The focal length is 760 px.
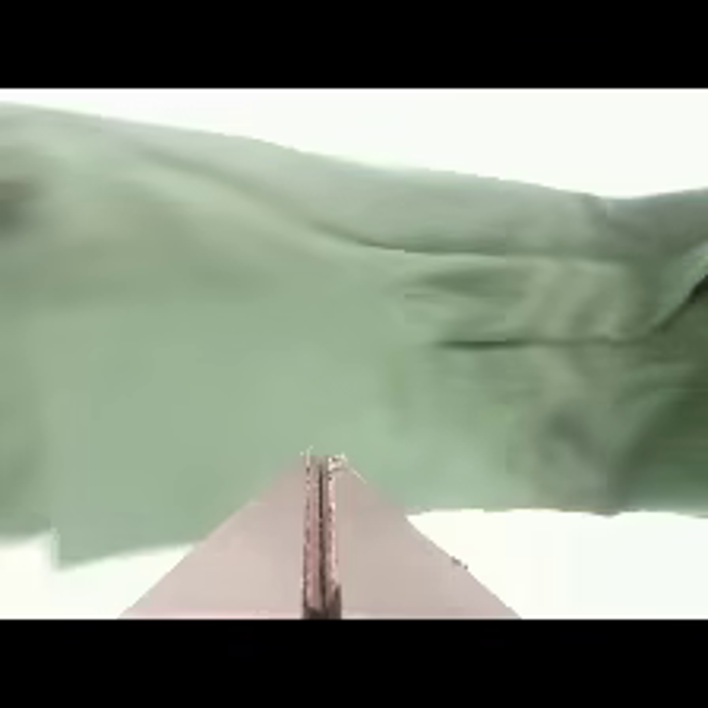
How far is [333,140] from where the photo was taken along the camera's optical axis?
32.7 centimetres

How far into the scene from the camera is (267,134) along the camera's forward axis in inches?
12.20

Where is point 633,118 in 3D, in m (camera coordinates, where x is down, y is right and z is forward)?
(-0.135, 0.165, 0.413)

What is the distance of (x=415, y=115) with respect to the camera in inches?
13.61

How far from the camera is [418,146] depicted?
13.77 inches

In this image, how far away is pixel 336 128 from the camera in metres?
0.326

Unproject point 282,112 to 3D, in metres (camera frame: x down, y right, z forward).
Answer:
(-0.104, -0.019, 0.312)

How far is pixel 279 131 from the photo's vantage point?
1.027ft

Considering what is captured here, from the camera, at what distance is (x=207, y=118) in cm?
29.6

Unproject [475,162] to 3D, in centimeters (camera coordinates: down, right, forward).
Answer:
(-9.9, 7.1, 36.8)

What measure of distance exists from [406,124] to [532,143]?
0.078 meters

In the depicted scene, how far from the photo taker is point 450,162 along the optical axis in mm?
360

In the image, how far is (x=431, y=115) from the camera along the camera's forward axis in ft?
1.148
